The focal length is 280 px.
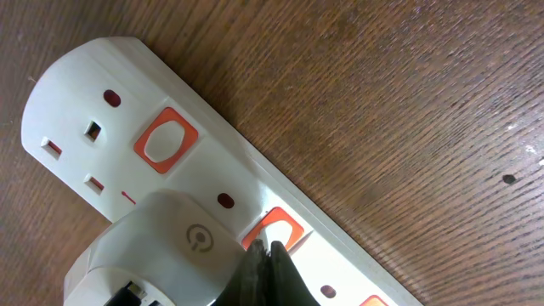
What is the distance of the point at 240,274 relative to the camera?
68 mm

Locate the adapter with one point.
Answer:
(166,250)

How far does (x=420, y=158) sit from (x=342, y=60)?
50 millimetres

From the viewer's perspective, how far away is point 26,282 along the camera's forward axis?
0.217 metres

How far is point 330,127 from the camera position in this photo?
0.114m

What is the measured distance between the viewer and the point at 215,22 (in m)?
0.110

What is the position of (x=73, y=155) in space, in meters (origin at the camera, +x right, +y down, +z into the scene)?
(-0.082, 0.002, 0.114)

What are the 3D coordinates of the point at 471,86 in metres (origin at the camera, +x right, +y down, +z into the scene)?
(0.072, -0.023, 0.097)

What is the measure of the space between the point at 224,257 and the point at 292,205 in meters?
0.032

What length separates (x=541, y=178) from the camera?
0.335 ft

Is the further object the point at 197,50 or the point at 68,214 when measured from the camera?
the point at 68,214

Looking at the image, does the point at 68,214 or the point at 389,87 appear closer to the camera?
the point at 389,87

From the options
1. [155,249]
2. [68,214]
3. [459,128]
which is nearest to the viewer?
[155,249]

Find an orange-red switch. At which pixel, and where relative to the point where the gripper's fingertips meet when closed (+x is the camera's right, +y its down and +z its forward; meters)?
(279, 229), offset (0.004, -0.005, 0.012)

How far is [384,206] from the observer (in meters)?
0.121

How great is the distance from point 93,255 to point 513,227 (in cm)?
15.7

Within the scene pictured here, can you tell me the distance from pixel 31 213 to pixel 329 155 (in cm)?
20.1

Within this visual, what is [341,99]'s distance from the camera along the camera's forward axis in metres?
0.109

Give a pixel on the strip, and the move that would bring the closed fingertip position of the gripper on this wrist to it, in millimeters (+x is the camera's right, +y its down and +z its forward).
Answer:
[103,127], offset (-64, -44, 11)

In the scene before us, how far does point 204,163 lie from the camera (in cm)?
10.3
